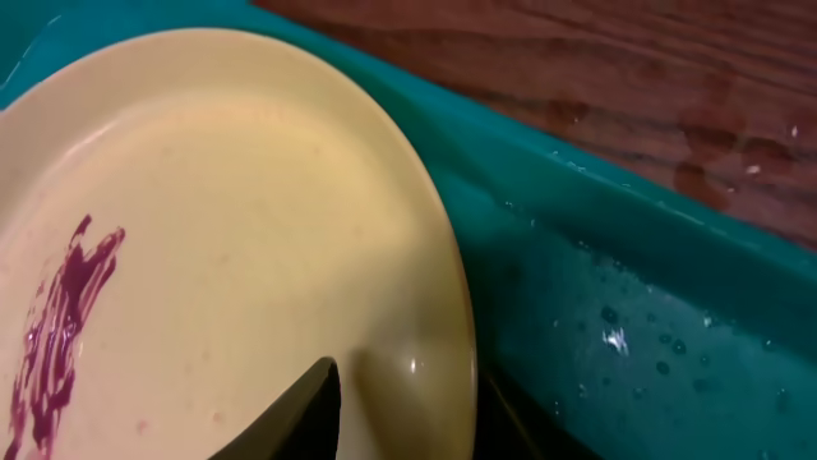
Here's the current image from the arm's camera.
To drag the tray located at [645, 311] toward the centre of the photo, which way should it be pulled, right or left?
left
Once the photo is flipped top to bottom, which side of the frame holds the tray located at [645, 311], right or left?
right
